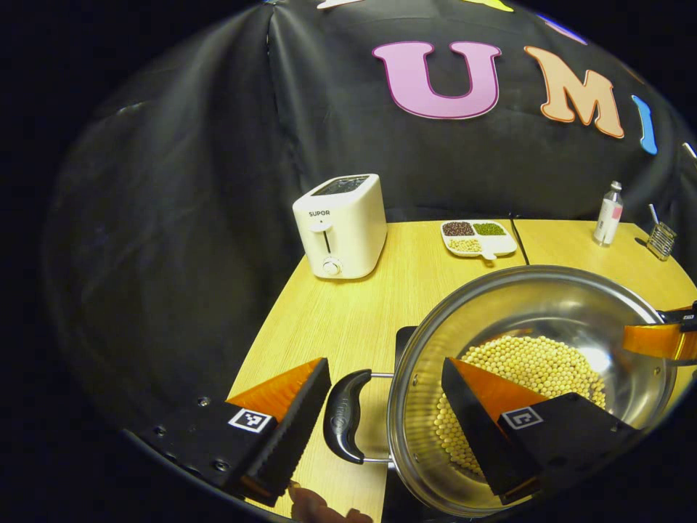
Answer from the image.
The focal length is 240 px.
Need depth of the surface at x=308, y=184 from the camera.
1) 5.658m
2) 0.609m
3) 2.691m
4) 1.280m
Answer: 2)
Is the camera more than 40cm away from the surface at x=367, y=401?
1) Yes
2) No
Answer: 2)
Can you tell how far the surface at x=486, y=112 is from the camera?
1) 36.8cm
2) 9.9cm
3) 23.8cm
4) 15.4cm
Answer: 1)
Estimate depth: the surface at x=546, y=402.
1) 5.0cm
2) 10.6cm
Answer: 1)
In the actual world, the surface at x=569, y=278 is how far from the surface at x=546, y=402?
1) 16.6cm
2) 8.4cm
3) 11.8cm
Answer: 1)
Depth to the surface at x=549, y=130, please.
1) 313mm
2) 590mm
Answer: 1)
